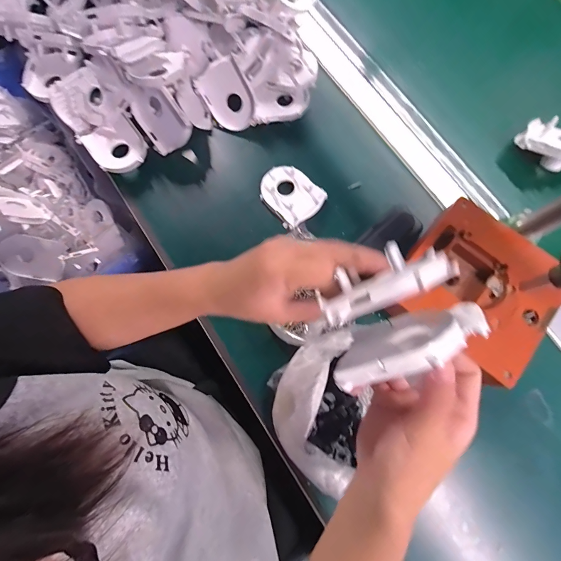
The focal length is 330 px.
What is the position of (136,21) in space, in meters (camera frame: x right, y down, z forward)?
(-0.173, -0.311, 0.395)

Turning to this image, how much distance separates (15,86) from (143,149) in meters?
0.495

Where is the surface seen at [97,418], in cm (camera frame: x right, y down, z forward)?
(-13.0, 9.8, 23.4)

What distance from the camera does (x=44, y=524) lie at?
16.3 cm

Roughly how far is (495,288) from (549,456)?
205mm

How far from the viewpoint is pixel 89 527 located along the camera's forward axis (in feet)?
0.588

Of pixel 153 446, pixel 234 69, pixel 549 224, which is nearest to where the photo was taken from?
pixel 153 446

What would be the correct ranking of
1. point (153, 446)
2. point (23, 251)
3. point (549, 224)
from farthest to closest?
point (23, 251) > point (549, 224) > point (153, 446)

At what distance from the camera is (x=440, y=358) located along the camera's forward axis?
0.186 meters

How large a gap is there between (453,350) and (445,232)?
215 millimetres

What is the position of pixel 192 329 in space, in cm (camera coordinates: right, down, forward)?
(-17.8, 10.0, 66.4)

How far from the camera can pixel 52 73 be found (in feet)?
1.491

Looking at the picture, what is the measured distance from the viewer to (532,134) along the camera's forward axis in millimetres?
434

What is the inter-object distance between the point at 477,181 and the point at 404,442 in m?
0.410

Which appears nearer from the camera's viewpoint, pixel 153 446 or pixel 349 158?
pixel 153 446

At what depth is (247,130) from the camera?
453 millimetres

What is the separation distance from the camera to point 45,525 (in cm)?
16.3

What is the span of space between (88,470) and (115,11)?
18.43 inches

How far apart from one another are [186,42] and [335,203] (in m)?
0.295

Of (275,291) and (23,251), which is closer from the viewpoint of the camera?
(275,291)

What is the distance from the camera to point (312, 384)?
0.347 m

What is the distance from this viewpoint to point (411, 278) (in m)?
0.185

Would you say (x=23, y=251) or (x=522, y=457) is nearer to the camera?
(x=522, y=457)
